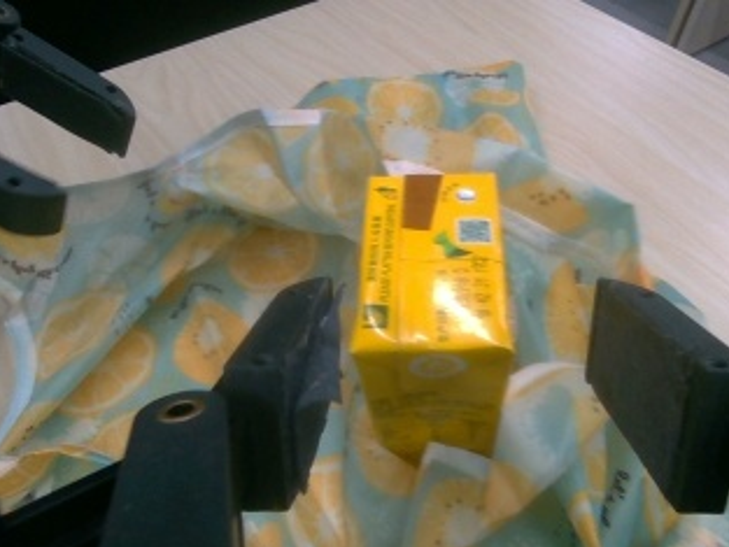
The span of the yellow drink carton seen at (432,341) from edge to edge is 3.9 centimeters.
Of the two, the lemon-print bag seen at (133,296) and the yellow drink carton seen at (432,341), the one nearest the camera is the yellow drink carton.
